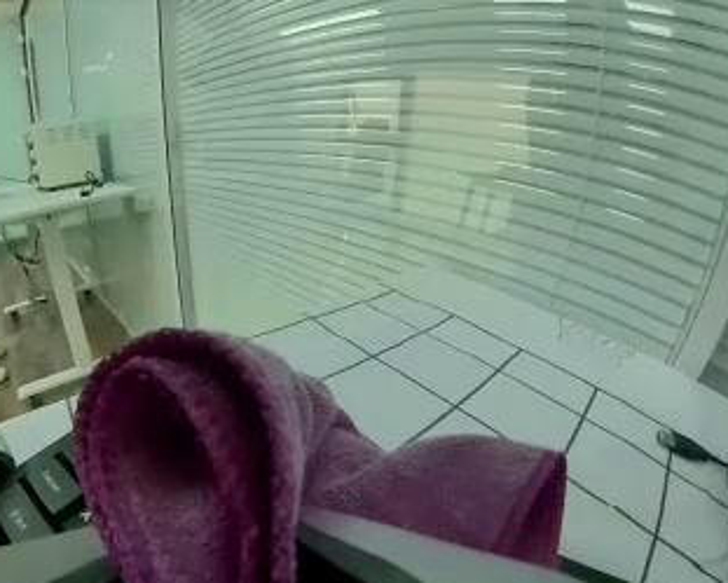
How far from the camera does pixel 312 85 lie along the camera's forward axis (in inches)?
21.78

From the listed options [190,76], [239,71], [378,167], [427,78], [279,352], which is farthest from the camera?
[190,76]

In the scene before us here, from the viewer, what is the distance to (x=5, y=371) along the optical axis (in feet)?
3.30

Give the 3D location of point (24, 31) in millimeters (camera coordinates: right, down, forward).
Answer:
(-2510, -2346, 1700)

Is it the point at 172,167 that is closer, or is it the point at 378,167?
the point at 378,167

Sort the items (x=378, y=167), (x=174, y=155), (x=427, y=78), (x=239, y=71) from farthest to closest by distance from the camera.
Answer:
(x=174, y=155) → (x=239, y=71) → (x=378, y=167) → (x=427, y=78)

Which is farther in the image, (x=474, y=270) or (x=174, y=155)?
(x=174, y=155)

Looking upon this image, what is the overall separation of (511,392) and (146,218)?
1.16 meters

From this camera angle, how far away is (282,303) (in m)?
0.74

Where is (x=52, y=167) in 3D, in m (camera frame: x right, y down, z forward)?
(-1.123, -0.525, 0.967)

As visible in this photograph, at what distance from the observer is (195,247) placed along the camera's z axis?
91.3 cm

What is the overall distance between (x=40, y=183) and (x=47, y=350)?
835 millimetres

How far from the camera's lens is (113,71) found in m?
0.92

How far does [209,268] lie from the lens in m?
0.89

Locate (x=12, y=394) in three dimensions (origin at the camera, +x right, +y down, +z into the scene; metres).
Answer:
(-1.397, 0.409, 0.923)

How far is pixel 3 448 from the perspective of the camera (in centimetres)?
9.0

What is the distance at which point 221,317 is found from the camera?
3.003 ft

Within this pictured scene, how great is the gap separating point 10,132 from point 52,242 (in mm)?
2475

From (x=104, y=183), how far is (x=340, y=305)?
4.233 ft

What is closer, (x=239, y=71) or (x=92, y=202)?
(x=239, y=71)

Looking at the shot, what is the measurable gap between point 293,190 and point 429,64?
0.31 m

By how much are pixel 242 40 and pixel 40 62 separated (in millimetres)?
2403

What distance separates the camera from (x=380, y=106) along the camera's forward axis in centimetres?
50.2
